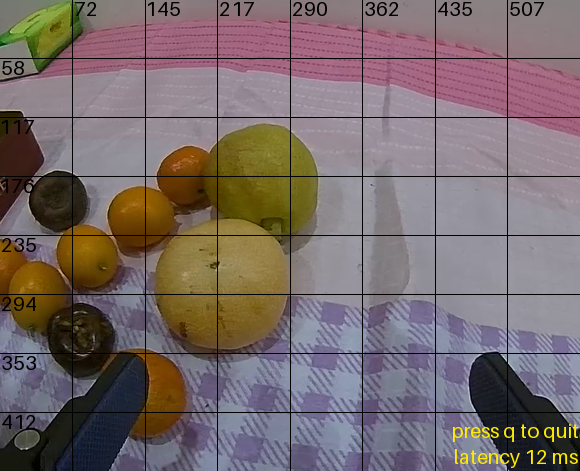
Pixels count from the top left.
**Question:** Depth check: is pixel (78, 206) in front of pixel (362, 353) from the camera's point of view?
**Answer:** No.

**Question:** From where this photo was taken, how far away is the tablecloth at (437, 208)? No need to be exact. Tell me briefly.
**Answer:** It's 251mm away.

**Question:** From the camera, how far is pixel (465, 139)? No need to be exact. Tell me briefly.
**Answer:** The depth is 305mm.

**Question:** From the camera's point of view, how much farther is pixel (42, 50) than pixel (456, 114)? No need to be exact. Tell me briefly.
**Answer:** It's 80mm farther away.

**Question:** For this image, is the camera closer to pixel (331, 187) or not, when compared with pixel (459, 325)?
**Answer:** No.

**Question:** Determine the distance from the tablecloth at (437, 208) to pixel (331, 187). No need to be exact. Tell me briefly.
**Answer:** roughly 75mm

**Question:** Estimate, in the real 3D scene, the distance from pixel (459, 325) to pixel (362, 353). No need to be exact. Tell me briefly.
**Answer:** That's roughly 57mm.

